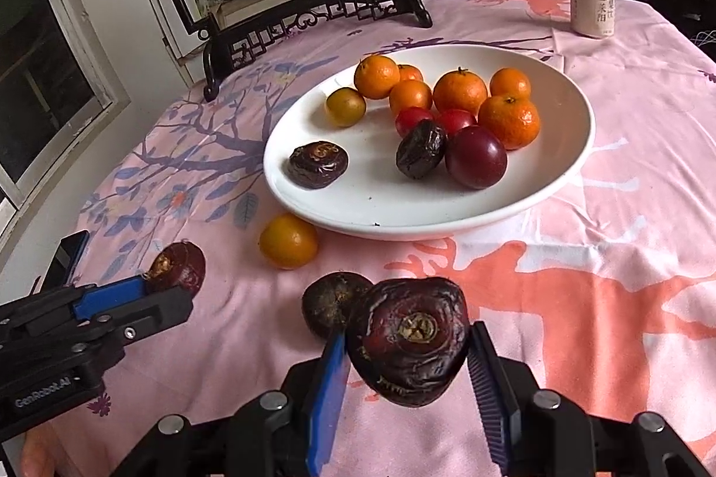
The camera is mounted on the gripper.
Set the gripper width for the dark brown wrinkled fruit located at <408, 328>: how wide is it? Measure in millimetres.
The dark brown wrinkled fruit located at <408, 328> is approximately 38 mm in width.
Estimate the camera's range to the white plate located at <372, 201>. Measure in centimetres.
The white plate located at <372, 201> lies at roughly 24.5 cm from the camera.
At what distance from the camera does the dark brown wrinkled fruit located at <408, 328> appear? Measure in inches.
In camera coordinates, the dark brown wrinkled fruit located at <408, 328> has a depth of 4.4 in.
